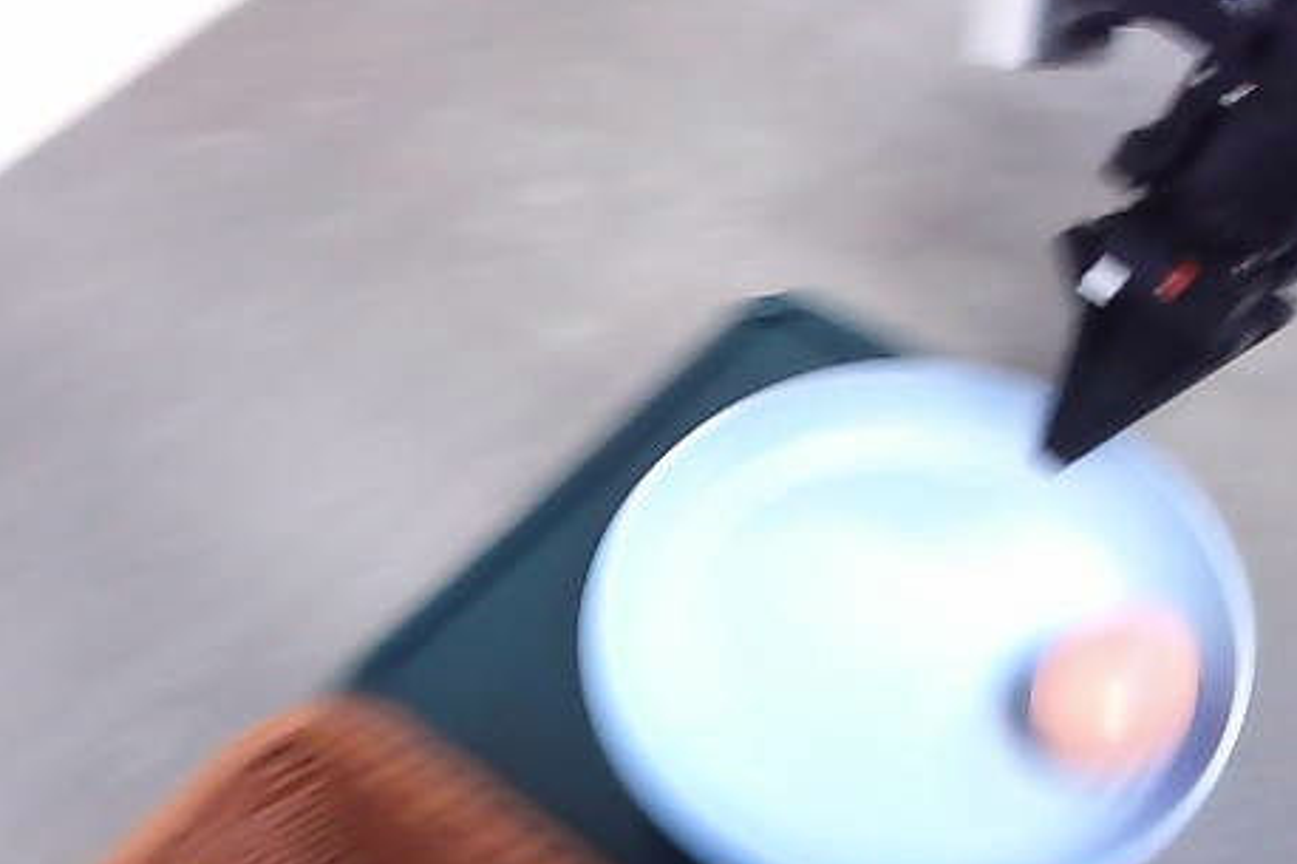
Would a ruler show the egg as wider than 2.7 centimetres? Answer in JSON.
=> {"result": true}
